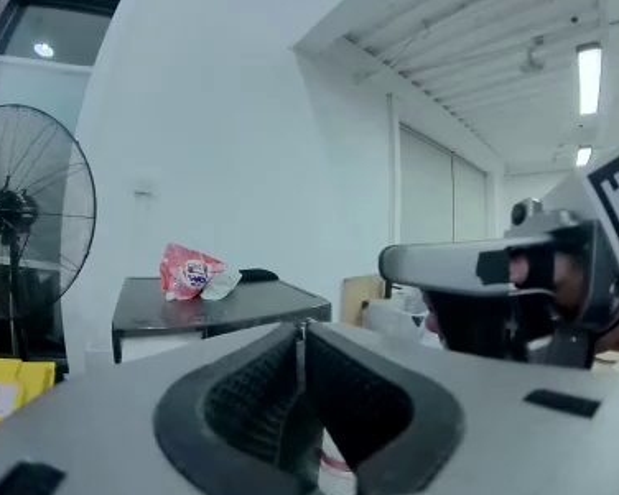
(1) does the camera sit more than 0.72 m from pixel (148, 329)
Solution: No.
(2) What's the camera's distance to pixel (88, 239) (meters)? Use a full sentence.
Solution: Pixel (88, 239) is at a depth of 0.709 m.
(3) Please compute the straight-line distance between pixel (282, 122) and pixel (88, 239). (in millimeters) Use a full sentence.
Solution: The distance separating pixel (282, 122) and pixel (88, 239) is roughly 1288 mm.
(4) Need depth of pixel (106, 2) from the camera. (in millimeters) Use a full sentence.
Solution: Pixel (106, 2) sits 894 mm from the camera.
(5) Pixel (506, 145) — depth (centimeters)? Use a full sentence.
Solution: In camera coordinates, pixel (506, 145) has a depth of 339.0 cm.
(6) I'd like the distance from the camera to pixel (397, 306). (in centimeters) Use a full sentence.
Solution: The depth of pixel (397, 306) is 184.5 cm.
